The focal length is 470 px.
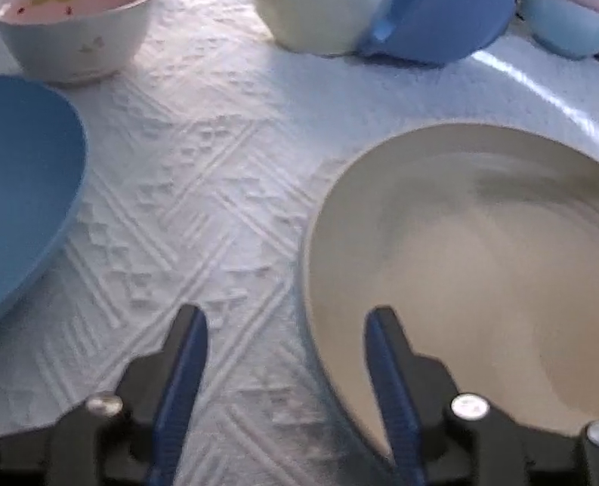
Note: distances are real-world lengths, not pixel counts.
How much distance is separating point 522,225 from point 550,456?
0.510 feet

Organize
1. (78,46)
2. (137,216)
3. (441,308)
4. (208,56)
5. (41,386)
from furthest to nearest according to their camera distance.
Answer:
(208,56) → (78,46) → (137,216) → (441,308) → (41,386)

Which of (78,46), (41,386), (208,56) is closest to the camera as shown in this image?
(41,386)

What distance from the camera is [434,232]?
201 mm

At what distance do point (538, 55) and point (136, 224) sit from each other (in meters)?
0.412

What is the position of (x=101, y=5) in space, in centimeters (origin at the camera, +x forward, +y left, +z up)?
(29.6, 15.1, 17.9)

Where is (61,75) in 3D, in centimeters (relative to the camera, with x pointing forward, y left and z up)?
(24.6, 14.7, 10.1)

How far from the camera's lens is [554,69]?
37.7 centimetres

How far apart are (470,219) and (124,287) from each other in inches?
6.19

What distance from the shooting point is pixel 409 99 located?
0.300m

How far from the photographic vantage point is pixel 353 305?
6.28 inches

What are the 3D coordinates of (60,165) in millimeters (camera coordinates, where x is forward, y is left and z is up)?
(198, 114, 35)

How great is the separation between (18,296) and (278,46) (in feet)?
0.882

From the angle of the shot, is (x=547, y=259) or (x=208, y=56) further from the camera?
(x=208, y=56)

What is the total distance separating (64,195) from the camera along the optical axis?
187 mm

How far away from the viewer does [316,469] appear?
0.143 m

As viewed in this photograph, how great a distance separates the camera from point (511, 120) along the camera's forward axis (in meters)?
0.302

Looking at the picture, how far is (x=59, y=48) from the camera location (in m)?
0.224

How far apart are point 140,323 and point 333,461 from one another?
3.44 inches

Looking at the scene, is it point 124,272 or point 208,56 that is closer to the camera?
point 124,272

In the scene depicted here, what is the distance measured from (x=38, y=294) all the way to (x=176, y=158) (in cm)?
10.2

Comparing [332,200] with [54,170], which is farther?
[54,170]

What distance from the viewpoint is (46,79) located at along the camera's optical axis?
25.1 cm
